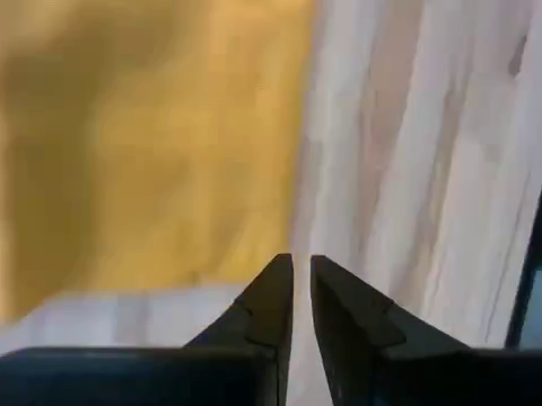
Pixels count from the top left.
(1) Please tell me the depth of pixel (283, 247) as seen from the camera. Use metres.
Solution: approximately 0.182 m
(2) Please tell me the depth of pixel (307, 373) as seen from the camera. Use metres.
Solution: approximately 0.204 m
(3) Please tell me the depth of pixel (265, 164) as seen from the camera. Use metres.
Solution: approximately 0.167 m
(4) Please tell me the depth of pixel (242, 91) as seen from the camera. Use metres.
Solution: approximately 0.156 m
